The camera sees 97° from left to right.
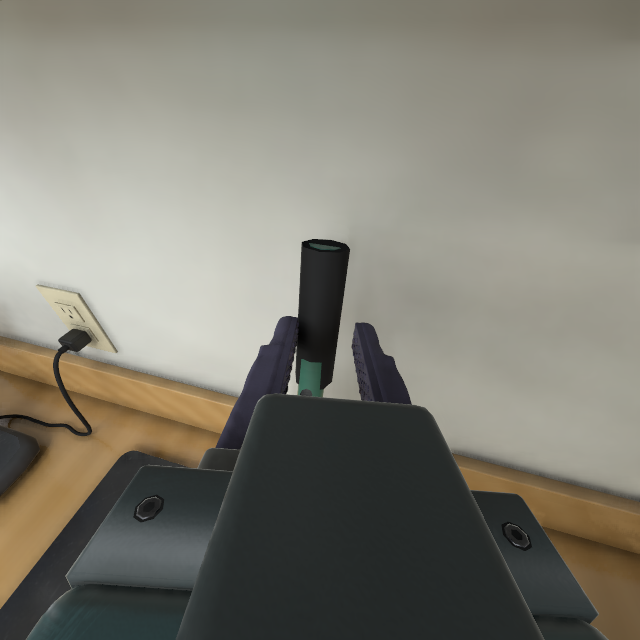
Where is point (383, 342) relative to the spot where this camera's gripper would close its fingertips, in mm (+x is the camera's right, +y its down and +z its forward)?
(63, 16, 125)

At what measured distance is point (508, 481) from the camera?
36.4cm

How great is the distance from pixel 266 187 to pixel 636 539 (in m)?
0.629

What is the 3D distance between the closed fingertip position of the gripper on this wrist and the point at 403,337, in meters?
0.140

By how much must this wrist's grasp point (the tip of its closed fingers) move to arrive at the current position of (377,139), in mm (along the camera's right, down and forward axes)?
(34, -124, 13)

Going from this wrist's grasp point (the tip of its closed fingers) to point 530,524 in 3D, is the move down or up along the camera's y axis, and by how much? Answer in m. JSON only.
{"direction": "down", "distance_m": 0.032}

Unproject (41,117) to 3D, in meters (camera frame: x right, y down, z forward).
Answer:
(-0.230, -0.167, 0.232)

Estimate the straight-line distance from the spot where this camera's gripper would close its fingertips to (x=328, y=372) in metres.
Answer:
0.028

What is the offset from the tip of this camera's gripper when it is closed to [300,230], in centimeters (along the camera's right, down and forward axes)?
(-2.0, -8.3, 6.8)

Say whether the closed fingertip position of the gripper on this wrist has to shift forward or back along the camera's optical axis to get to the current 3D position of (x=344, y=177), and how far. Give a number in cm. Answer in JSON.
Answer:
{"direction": "forward", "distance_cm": 3.3}

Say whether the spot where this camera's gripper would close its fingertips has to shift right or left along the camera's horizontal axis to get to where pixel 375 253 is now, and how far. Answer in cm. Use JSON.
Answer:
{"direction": "right", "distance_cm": 4.3}

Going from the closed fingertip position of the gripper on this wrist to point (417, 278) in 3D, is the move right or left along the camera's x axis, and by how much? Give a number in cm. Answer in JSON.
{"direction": "right", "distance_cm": 7.9}

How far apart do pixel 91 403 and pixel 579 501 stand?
2.629 feet

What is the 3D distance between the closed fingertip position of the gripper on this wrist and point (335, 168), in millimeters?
119

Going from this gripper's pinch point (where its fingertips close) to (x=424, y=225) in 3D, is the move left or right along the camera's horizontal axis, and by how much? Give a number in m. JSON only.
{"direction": "right", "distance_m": 0.074}

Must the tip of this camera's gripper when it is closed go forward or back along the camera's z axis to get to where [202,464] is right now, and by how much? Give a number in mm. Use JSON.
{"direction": "back", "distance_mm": 101}

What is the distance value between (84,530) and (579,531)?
27.32 inches

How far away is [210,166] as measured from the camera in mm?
221

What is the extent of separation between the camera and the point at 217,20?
165mm

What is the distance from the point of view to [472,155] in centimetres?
17.5
